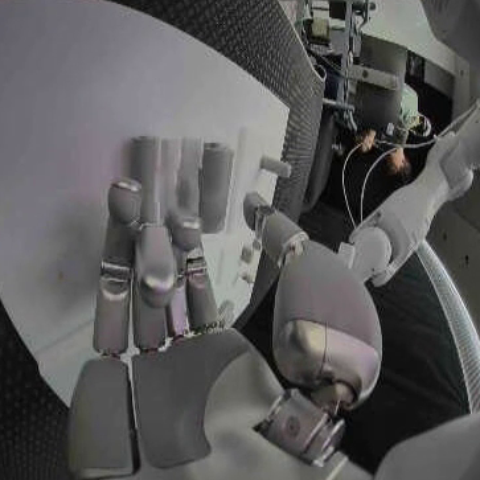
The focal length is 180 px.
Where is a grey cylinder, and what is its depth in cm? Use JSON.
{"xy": [216, 172], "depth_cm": 13.6}
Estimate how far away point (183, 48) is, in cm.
10.4
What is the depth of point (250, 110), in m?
0.19
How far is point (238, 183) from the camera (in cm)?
21.6
